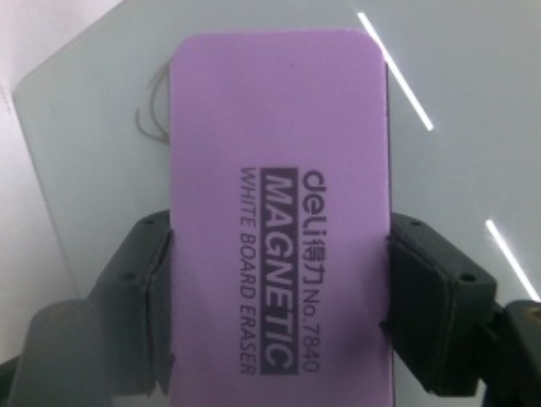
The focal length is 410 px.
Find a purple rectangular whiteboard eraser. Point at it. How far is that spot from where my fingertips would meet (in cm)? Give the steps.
Where the fingertips would meet: pixel (271, 247), depth ≈ 11.2 cm
Purple rectangular whiteboard eraser: pixel (282, 350), depth ≈ 7.7 cm
Forward = object depth - fingertip depth = 7.7 - 11.2 = -3.5 cm
Right of the fingertips ≈ -0.1 cm
Down from the fingertips ≈ 1.7 cm
Total distance = √(forward² + right² + down²) = √((-3.5)² + (-0.1)² + 1.7²) = 3.9 cm
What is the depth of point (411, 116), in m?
0.11
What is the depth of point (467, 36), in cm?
10.9
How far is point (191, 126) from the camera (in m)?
0.08
